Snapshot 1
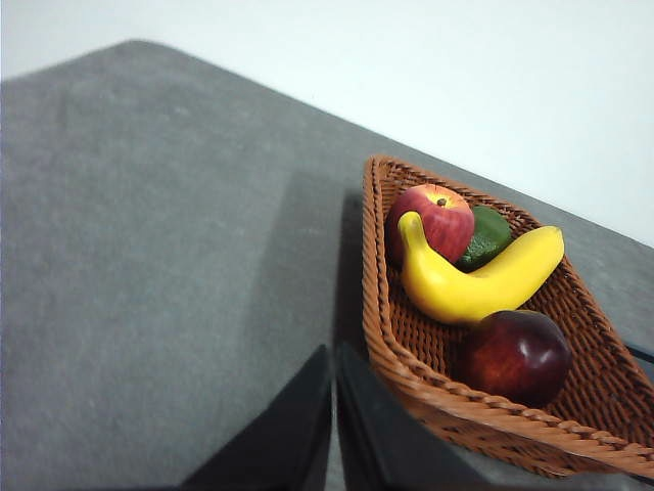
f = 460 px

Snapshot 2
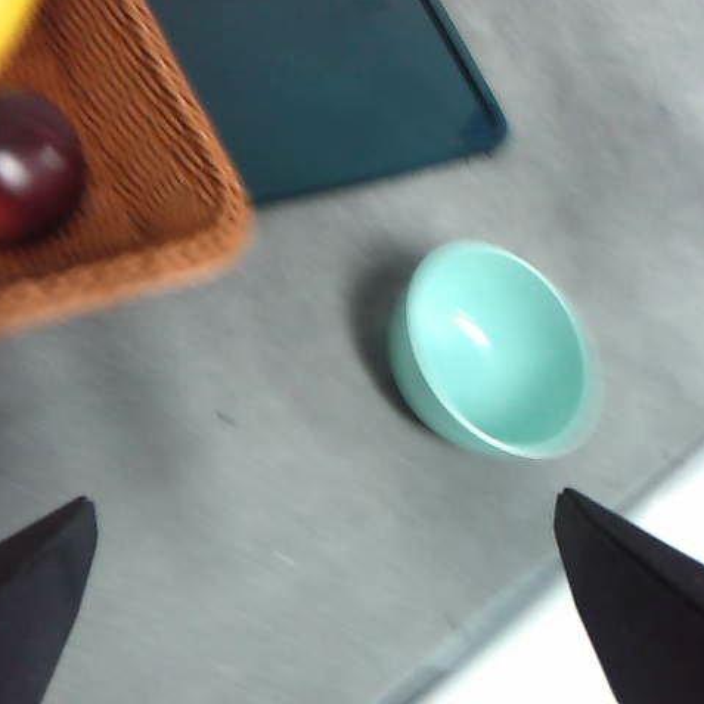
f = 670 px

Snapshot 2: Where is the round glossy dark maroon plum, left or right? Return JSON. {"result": "left"}
